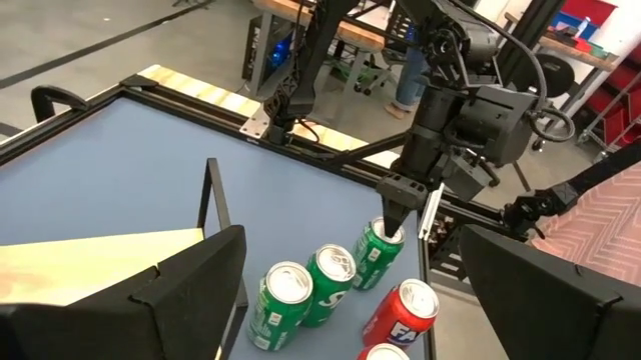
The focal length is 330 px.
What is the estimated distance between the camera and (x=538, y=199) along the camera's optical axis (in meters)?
0.718

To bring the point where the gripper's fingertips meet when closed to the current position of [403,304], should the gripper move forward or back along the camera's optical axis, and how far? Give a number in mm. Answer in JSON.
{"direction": "forward", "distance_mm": 296}

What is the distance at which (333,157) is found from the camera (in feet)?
2.491

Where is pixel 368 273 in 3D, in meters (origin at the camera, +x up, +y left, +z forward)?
(-0.140, -0.069, 0.503)

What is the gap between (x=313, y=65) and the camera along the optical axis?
616 mm

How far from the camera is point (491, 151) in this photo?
372 mm

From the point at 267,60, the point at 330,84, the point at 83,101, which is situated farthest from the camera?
the point at 330,84

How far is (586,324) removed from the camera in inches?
2.41

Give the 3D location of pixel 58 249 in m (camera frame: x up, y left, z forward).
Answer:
(-0.084, 0.336, 0.405)

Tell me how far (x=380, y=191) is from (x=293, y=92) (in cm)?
32.3

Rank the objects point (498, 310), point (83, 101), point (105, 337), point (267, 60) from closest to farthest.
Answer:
point (105, 337) < point (498, 310) < point (83, 101) < point (267, 60)

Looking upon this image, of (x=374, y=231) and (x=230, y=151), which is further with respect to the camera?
(x=230, y=151)

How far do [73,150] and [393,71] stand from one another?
3391 mm

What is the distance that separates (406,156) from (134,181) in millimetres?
468

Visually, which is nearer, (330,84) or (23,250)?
(23,250)

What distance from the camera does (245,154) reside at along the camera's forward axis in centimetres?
72.4

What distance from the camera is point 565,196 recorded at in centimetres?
68.0

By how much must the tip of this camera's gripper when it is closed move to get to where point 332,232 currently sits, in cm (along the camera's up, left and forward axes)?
(-7.5, -0.6, 51.8)

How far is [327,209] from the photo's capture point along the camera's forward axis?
669 millimetres

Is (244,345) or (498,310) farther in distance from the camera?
(244,345)

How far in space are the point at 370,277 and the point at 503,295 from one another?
441 millimetres

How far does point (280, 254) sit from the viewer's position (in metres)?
0.554

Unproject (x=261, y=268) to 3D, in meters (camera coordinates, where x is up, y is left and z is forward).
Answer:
(-0.136, 0.099, 0.520)

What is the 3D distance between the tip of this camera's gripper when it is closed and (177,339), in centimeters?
6.0

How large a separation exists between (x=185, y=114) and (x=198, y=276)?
74.1 cm

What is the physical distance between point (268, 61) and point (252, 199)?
207.4cm

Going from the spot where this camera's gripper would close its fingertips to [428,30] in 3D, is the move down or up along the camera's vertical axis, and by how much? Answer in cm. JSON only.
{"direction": "up", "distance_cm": 21.5}
